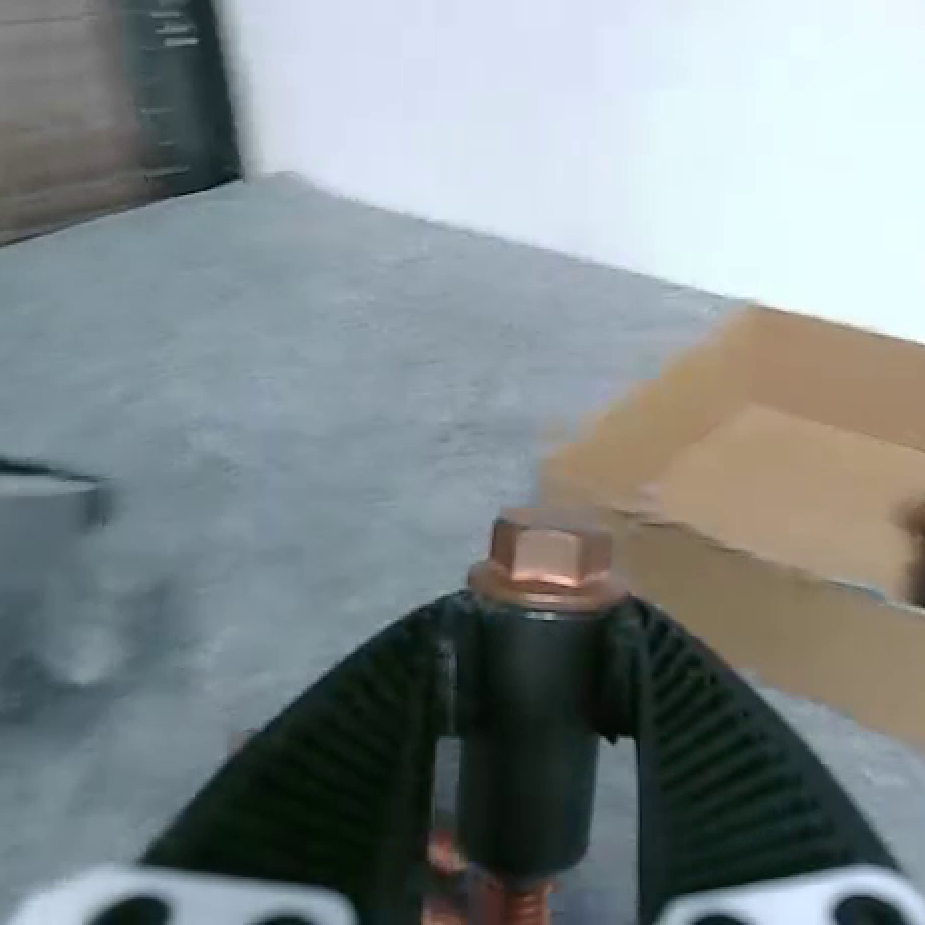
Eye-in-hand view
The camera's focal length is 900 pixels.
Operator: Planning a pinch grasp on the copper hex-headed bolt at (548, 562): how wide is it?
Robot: 0.6 in
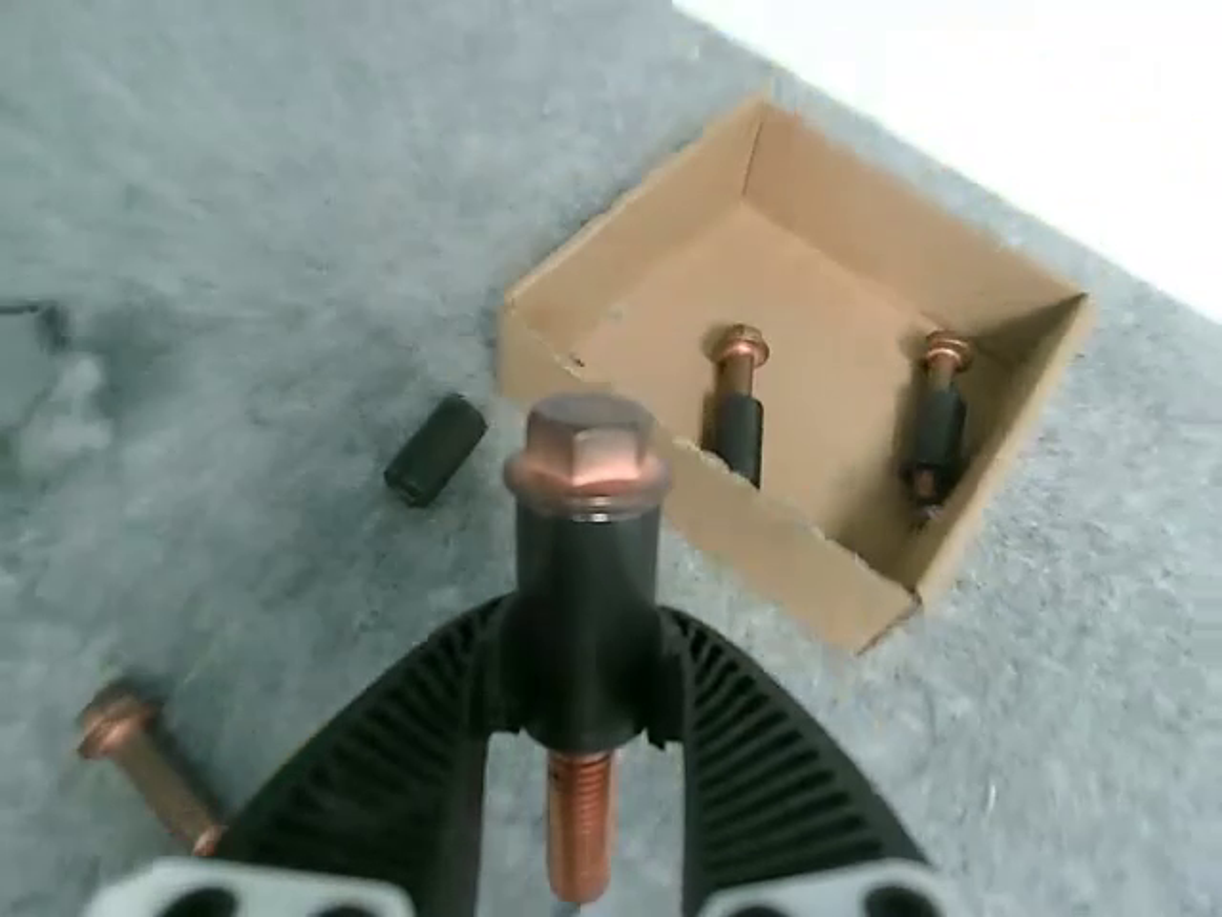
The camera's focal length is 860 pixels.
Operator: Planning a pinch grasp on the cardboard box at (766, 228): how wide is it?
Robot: 5.9 in
